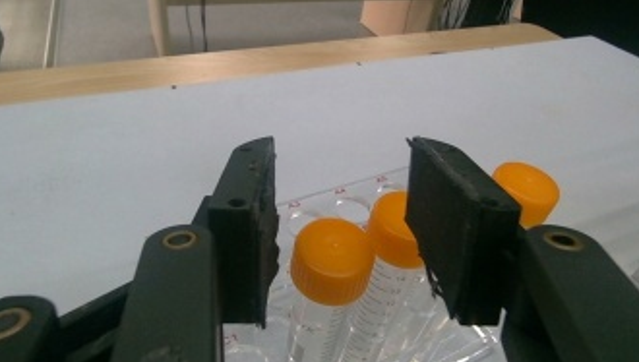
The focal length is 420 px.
Query: Okay, the orange-capped tubes at pixel <332, 260> versus the spot at pixel <68, 353>: which one's closer to the camera?
Result: The spot at pixel <68, 353>
Query: Okay, the spot at pixel <66, 252> versus the spot at pixel <564, 190>: which one's closer to the camera?
Result: The spot at pixel <66, 252>
Query: Okay, the spot at pixel <605, 20> versus the spot at pixel <198, 72>: which one's closer to the camera?
Result: The spot at pixel <198, 72>
Query: Okay, the spot at pixel <328, 35> versus the spot at pixel <196, 107>: which one's closer to the camera?
Result: The spot at pixel <196, 107>
Query: Straight-line distance, the spot at pixel <328, 35> to the orange-capped tubes at pixel <332, 260> (cm)? A rough figure will do.
Result: About 221 cm
